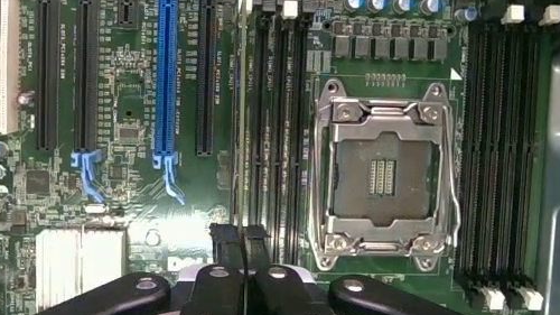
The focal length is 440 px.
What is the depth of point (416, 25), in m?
0.23
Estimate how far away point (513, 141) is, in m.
0.23
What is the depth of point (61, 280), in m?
0.23
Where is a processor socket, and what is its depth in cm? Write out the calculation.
Location: (384, 200)
Edges: (384, 253), (386, 99)
Size in pixels = sqrt((386 - 384)^2 + (253 - 99)^2) = 154 px
Physical size: about 8.2 cm
Depth = focal length * physical size / size in pixels = 440 * 8.2 / 154 = 23.4 cm
